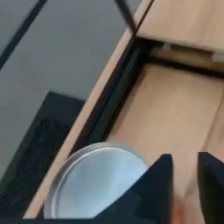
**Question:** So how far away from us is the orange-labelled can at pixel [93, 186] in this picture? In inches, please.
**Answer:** 6.4 inches

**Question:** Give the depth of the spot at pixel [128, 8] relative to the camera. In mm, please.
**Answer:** 243 millimeters

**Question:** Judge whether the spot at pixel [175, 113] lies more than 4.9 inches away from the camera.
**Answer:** Yes

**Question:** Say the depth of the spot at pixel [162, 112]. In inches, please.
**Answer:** 10.7 inches

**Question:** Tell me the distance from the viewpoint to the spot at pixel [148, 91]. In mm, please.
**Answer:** 288 millimeters

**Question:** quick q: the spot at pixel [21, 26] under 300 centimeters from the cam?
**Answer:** Yes

